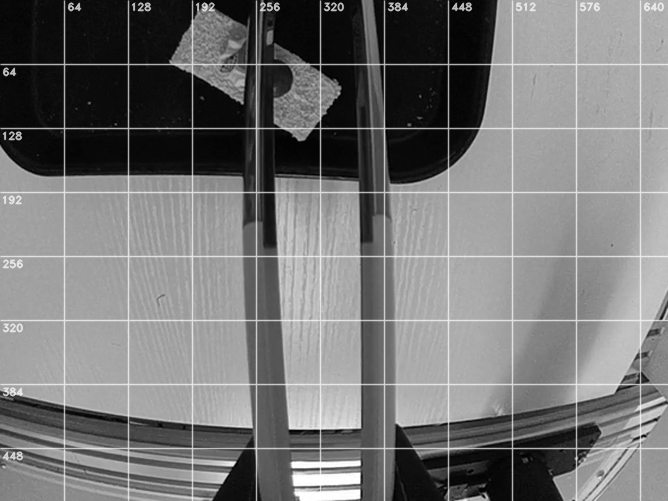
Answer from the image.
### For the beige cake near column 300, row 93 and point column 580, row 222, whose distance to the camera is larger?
point column 580, row 222

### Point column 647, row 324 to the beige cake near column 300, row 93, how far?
around 13.4 inches

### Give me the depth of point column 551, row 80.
around 6.9 inches

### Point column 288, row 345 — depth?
around 9.2 inches

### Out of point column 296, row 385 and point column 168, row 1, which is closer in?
point column 168, row 1

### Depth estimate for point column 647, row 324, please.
around 10.4 inches

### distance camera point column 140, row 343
around 8.9 inches

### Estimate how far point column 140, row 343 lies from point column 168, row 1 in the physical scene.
around 7.9 inches

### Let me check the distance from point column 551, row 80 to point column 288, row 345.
around 8.6 inches

